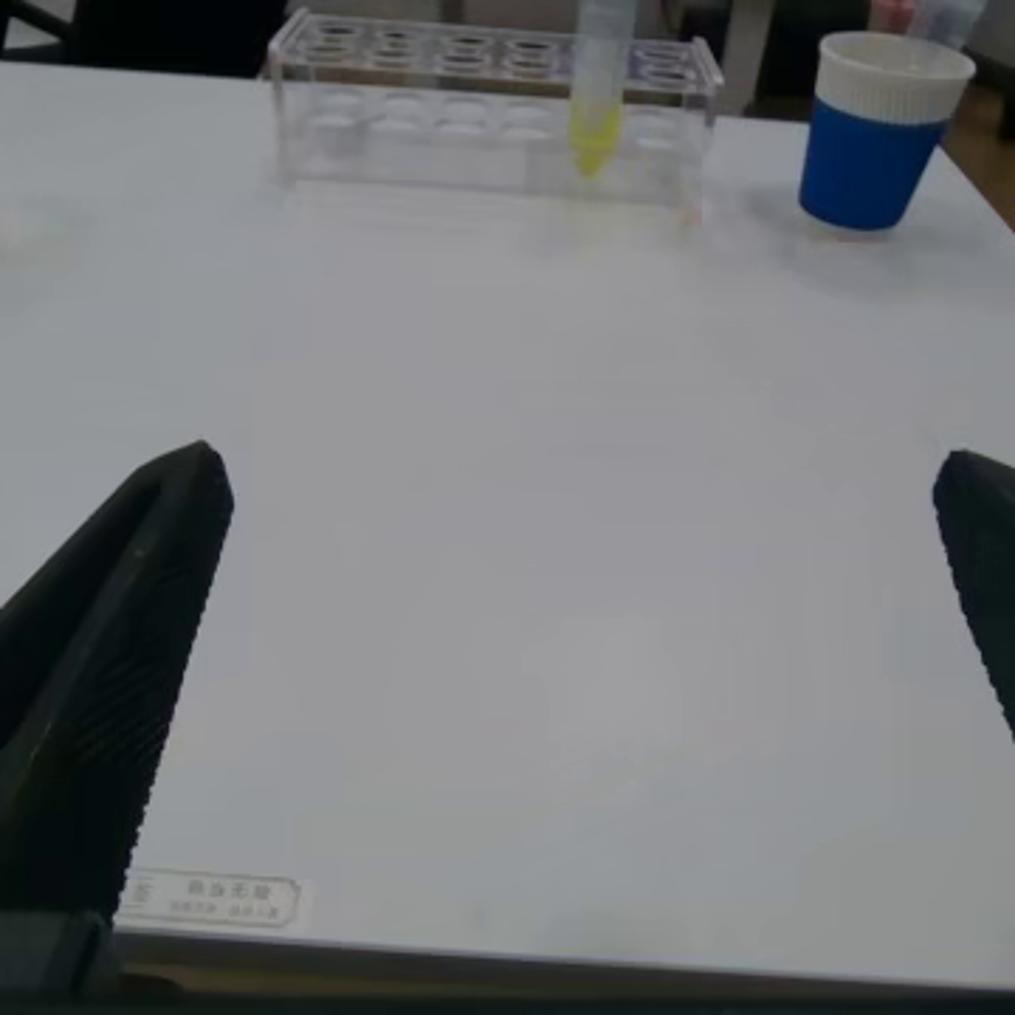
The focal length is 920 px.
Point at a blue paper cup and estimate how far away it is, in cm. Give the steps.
Position in the image: (895, 80)
Opposite edges: (813, 124), (938, 141)
Span in the image = √((938 - 813)² + (141 - 124)²) = 126 px
Real span ≈ 6.4 cm
Depth = focal length × real span / span in the image = 920 × 6.4 / 126 = 46.7 cm
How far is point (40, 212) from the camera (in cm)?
47.4
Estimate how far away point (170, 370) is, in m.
0.379
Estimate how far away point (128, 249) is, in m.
0.452
